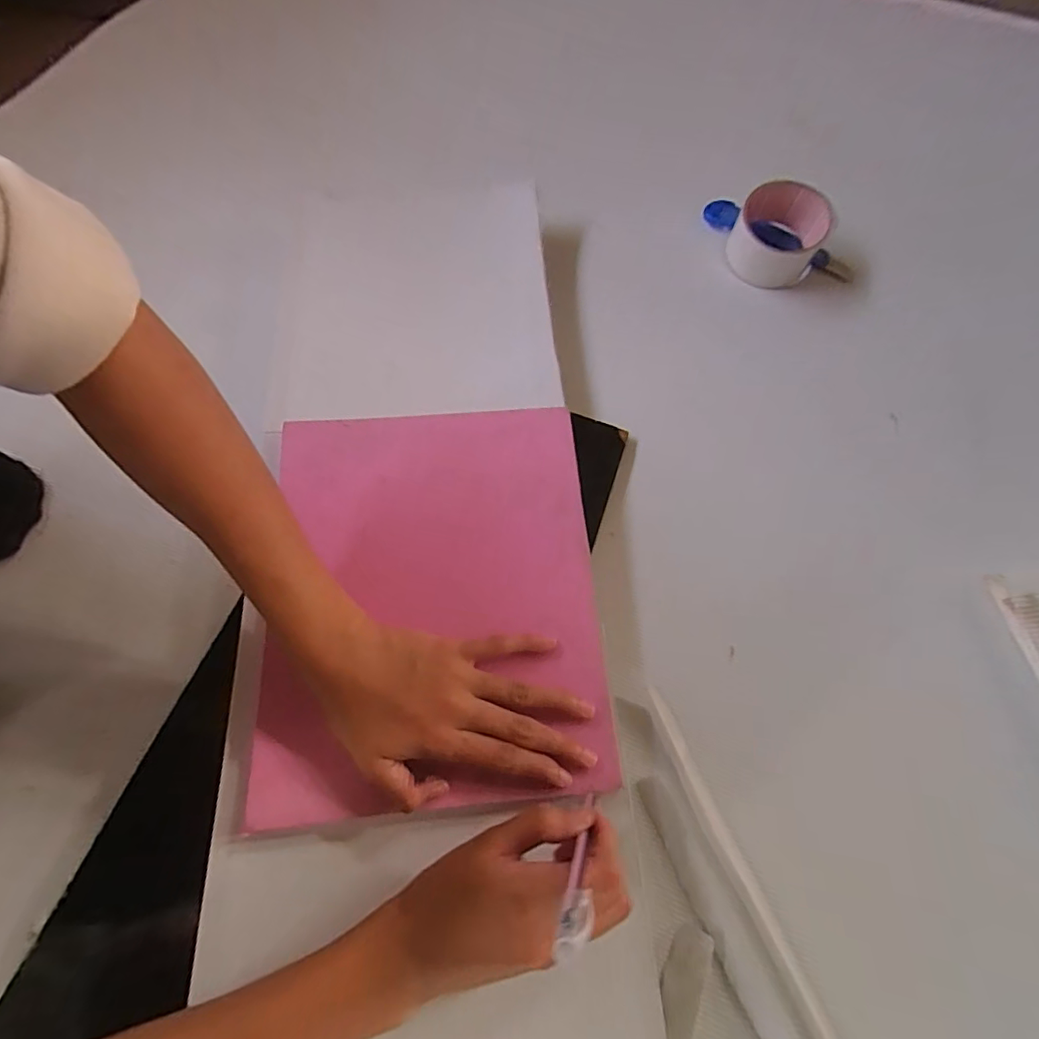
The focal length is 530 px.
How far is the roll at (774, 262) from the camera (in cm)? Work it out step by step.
Endpoints: (804, 183), (753, 286)
Actual span ≈ 11.2 cm
Span in the image = √((804 - 753)² + (286 - 183)²) = 115 px
Depth = focal length · actual span / span in the image = 530 · 11.2 / 115 = 51.6 cm
